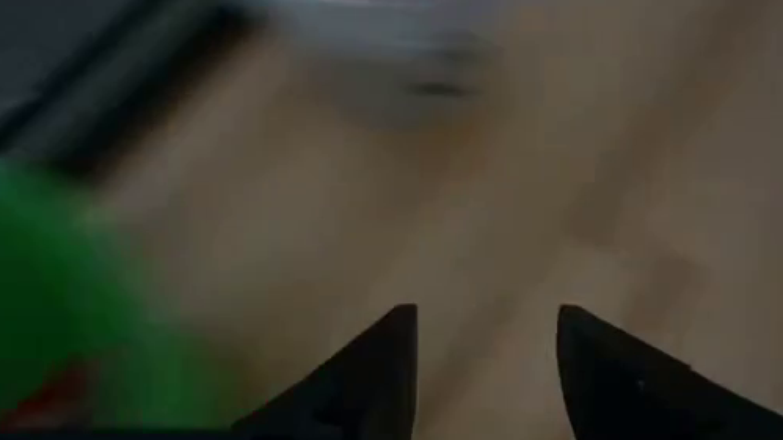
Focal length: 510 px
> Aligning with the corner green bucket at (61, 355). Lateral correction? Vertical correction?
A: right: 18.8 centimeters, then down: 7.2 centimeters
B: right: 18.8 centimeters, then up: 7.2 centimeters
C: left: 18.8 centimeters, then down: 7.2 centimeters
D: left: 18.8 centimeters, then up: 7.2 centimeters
C
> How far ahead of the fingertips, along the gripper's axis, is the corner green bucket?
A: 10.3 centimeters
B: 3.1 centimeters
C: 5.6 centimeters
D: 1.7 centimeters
A
